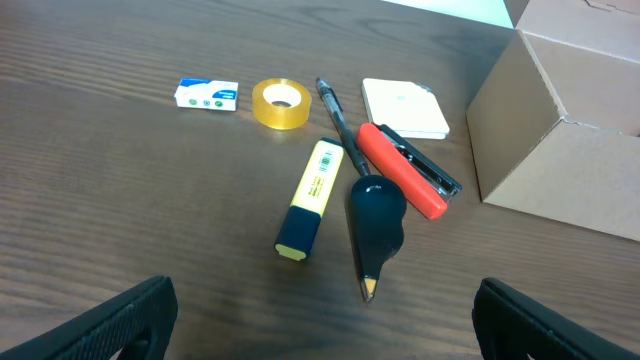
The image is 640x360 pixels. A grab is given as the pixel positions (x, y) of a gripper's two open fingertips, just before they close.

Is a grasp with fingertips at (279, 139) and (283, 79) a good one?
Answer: Yes

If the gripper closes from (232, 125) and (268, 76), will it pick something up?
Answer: No

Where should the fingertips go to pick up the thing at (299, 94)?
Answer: [[243, 101], [317, 105]]

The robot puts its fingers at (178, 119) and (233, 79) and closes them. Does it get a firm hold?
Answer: Yes

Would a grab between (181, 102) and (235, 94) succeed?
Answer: No

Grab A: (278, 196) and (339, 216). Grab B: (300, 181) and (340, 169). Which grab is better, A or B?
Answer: A

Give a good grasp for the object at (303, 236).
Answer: [[285, 185], [341, 204]]

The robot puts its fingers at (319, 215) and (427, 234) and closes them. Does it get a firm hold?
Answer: No

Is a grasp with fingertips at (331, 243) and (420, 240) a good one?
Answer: Yes

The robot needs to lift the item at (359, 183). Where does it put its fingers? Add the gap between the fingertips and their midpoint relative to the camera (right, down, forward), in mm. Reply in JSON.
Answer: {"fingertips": [[339, 235], [411, 238]], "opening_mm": 57, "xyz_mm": [40, 42, 244]}

